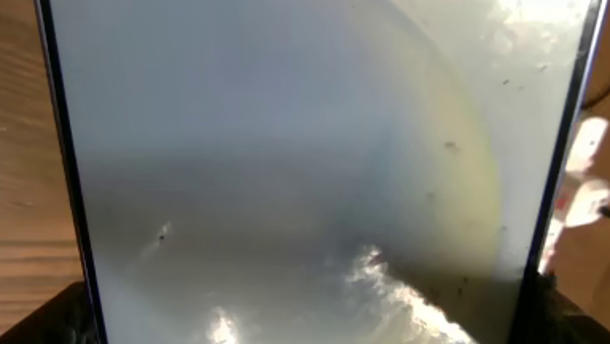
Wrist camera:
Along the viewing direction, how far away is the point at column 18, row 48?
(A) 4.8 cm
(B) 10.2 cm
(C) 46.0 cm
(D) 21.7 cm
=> (D)
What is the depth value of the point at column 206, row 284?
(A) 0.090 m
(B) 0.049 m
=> (A)
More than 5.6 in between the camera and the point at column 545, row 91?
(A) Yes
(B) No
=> (B)
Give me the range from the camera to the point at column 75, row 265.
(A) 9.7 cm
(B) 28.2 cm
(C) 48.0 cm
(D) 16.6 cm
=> (B)
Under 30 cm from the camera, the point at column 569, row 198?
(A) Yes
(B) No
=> (B)
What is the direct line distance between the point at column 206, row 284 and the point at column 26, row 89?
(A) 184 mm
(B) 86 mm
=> (A)
